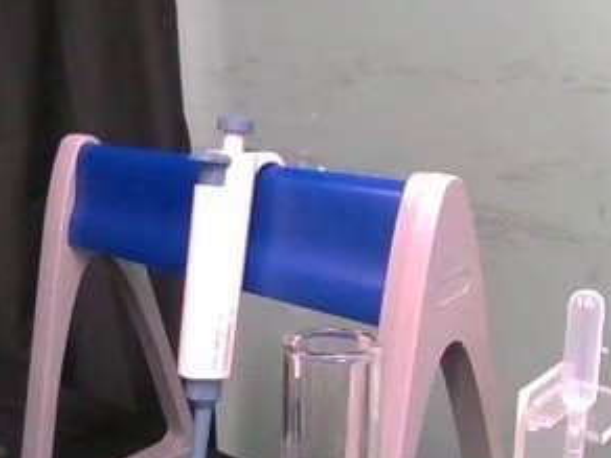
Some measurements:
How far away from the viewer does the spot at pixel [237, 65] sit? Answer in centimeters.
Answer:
around 95.6 centimeters
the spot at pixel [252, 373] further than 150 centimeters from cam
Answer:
no
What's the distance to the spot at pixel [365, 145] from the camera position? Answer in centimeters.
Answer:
around 87.6 centimeters
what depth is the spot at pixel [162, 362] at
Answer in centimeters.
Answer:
around 63.4 centimeters
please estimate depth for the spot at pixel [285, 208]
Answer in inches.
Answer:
around 16.9 inches
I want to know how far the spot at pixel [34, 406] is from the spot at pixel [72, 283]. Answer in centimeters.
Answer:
around 9.1 centimeters
